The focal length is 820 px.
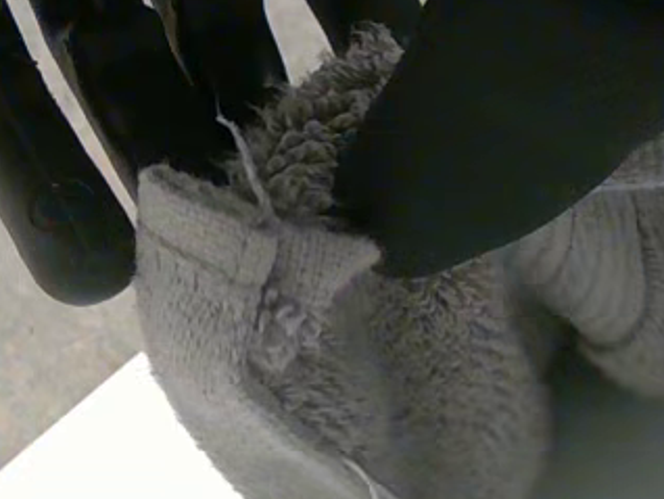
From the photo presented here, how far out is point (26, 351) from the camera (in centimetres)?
61.8

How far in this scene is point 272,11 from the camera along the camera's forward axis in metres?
0.633

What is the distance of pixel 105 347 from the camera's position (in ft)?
2.082

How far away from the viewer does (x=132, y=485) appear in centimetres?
47.2

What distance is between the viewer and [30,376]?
2.040ft

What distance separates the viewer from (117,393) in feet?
1.962

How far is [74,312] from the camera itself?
62.3 cm
